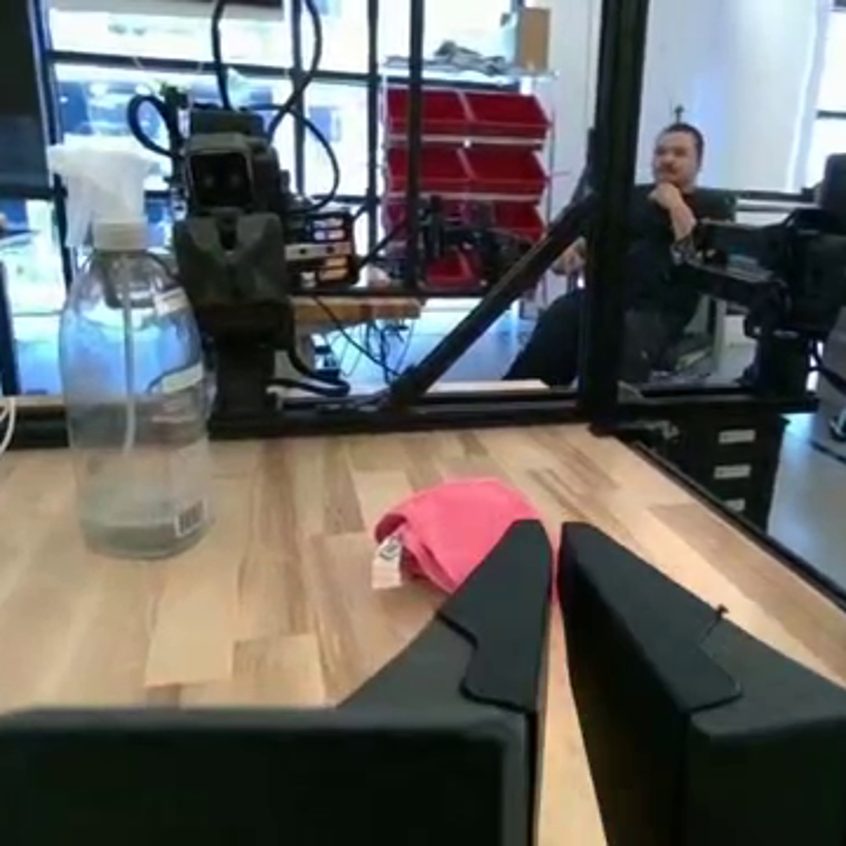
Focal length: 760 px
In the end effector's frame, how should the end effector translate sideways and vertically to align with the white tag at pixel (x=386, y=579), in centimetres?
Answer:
Left: 7.7 centimetres, then down: 19.8 centimetres.
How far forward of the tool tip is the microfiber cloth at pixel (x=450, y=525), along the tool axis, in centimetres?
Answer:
34.6 centimetres.
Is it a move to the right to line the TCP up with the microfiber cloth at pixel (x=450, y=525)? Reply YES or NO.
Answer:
NO.
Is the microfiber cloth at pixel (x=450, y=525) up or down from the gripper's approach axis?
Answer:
Down.
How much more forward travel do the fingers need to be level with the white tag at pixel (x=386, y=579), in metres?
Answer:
0.328 metres.
